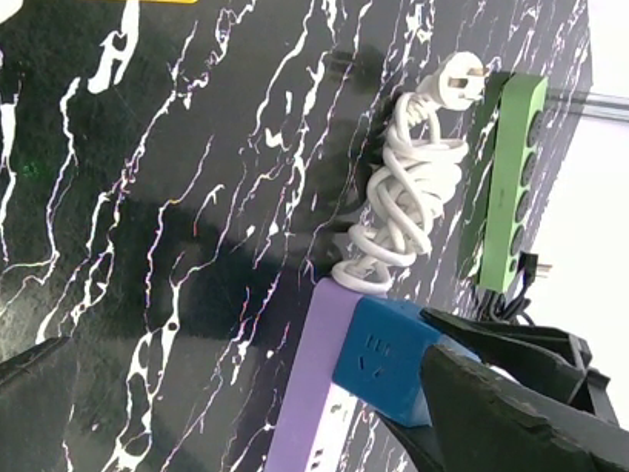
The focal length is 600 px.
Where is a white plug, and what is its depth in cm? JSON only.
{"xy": [459, 82], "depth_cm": 37.8}
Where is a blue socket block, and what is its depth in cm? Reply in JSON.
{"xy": [386, 343], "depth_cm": 35.2}
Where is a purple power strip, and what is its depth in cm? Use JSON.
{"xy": [319, 408], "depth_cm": 38.0}
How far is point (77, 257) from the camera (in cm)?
22.9
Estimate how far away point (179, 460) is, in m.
0.326
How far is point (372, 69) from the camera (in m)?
0.362
